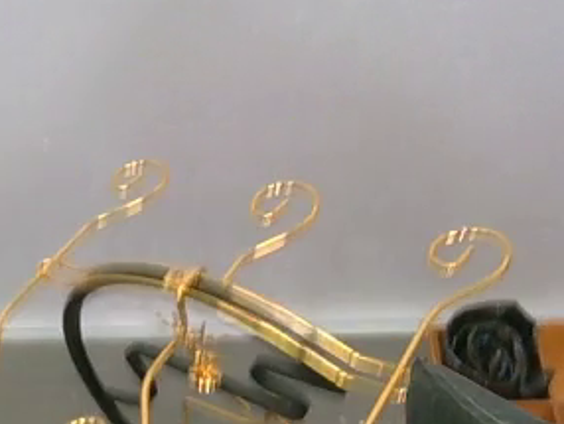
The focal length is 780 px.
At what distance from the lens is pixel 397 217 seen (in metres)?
0.718

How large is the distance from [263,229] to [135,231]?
0.403ft

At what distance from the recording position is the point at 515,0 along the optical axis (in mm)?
585

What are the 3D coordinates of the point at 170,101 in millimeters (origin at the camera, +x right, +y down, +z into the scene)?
(-92, -90, 642)

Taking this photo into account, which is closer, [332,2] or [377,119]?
[332,2]

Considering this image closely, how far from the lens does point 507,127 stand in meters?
0.653

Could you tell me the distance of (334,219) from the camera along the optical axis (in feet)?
2.368

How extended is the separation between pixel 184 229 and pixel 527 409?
1.109 ft

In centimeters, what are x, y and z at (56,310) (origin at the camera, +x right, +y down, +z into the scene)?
(-24.3, 10.6, 80.9)

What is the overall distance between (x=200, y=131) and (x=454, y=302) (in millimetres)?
309

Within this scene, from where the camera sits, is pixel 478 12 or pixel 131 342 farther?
pixel 131 342

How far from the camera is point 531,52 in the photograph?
2.000 feet

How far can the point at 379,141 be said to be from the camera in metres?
0.664

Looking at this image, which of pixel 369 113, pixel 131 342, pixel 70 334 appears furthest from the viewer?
pixel 131 342

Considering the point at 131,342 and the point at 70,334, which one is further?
the point at 131,342

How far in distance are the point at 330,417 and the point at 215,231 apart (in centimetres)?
20.2

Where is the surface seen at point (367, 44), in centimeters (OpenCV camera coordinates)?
(6.3, -12.4, 60.8)

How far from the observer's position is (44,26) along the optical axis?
602mm

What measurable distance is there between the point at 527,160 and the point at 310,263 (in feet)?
0.700

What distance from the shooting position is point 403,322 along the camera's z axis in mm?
786

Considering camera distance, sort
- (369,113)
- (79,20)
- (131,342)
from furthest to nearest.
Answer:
(131,342)
(369,113)
(79,20)

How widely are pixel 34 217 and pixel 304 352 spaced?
409mm

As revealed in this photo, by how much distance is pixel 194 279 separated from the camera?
44.0 cm
